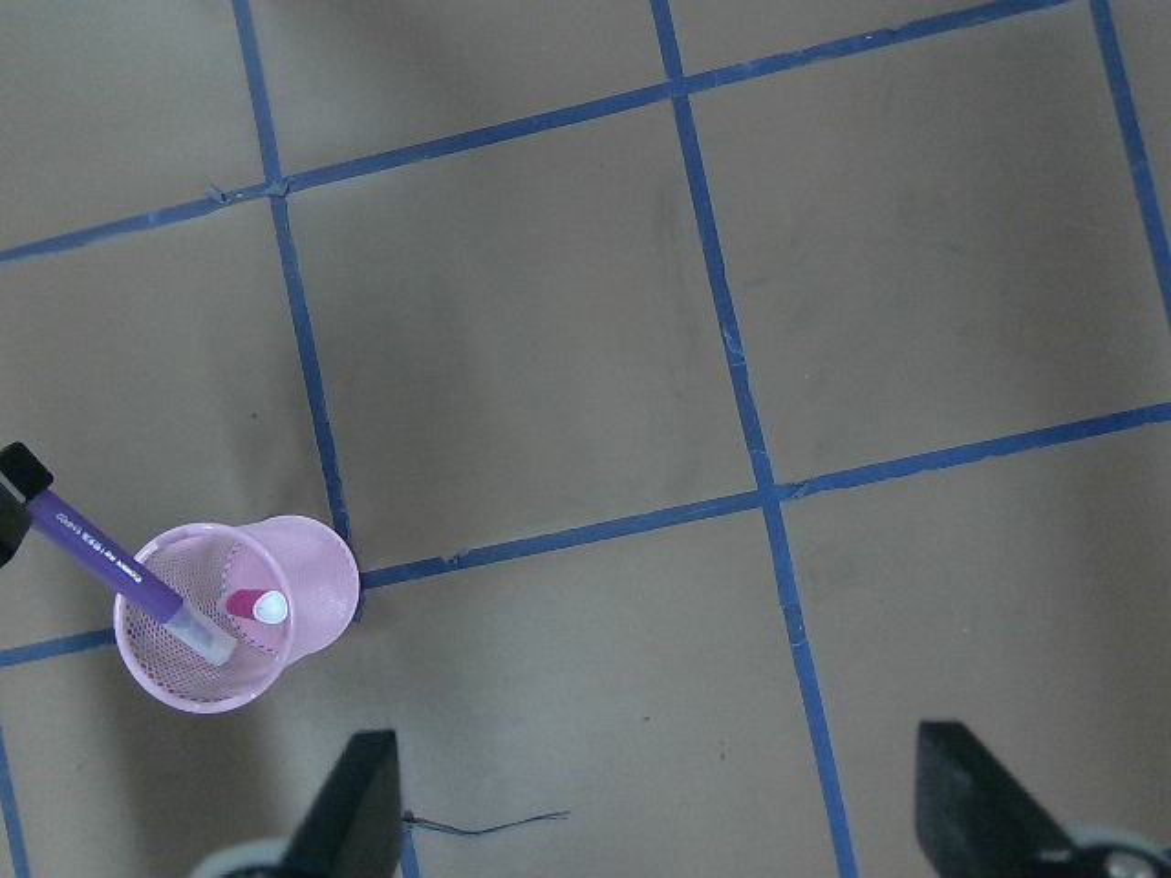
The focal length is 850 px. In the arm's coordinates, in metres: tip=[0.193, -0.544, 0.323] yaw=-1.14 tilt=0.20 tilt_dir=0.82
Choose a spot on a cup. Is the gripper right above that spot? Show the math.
Cup: at (300, 547)
Spot straight below the gripper: (659, 581)
Gap right in the image ~ -0.186 m
Gap up in the image ~ 0.026 m
Image right, in the arm's axes = (cos(yaw), sin(yaw)) = (cos(-1.14), sin(-1.14)) = (0.418, -0.909)
Image up, in the arm's axes = (-sin(yaw), cos(yaw)) = (0.909, 0.418)
Move = gap right * image right + gap up * image up = -0.186 * (0.418, -0.909) + 0.026 * (0.909, 0.418) = (-0.054, 0.180) m
Goal = tip + move = (0.193, -0.544) + (-0.054, 0.180) = (0.139, -0.364) m
Distance to move = sqrt((-0.054)**2 + 0.180**2) = 0.188 m
Lined up (within 0.02 m)? 0.188 >= 0.02, so no
